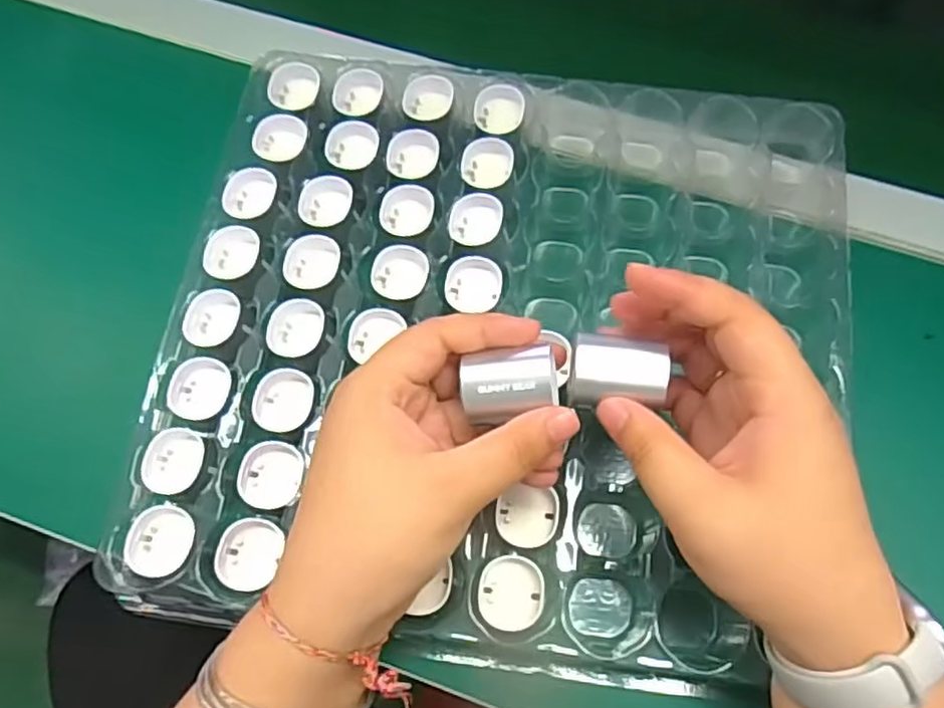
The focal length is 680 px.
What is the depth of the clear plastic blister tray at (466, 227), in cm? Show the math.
Edges: (176, 307), (846, 412)
Real size ≈ 34.8 cm
Apparent size = √((846 - 176)² + (412 - 307)²) = 678 px
Distance = focal length · real size / apparent size = 680 · 34.8 / 678 = 34.9 cm
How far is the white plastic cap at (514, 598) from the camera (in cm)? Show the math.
Edges: (510, 555), (510, 632)
Real size ≈ 3.4 cm
Apparent size = 632 - 555 = 77 px
Distance = focal length · real size / apparent size = 680 · 3.4 / 77 = 30.0 cm
